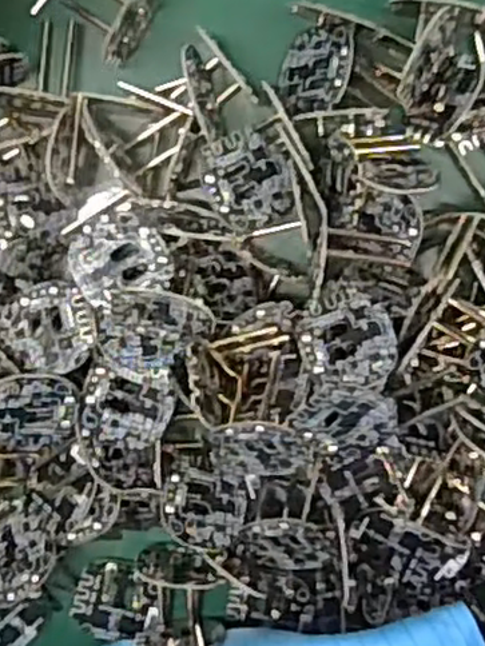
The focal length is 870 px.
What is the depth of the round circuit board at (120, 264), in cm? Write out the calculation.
Endpoints: (66, 270), (165, 242)
Actual size ≈ 2.4 cm
Apparent size = √((165 - 66)² + (270 - 242)²) = 103 px
Depth = focal length × actual size / apparent size = 870 × 2.4 / 103 = 20.3 cm
